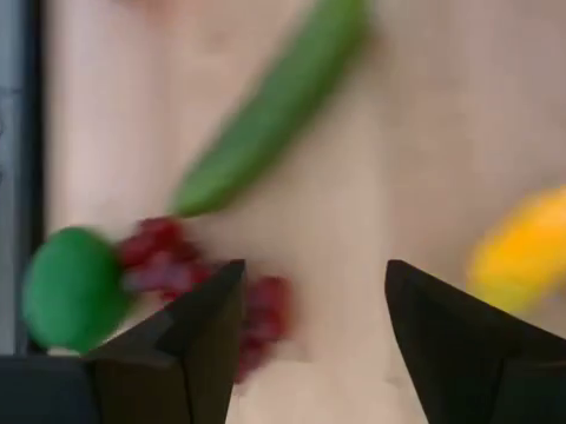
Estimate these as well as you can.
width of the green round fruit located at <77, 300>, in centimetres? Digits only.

6.4

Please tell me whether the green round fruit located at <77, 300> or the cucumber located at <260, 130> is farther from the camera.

green round fruit

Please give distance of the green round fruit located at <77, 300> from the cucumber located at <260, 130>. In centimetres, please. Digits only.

15.7

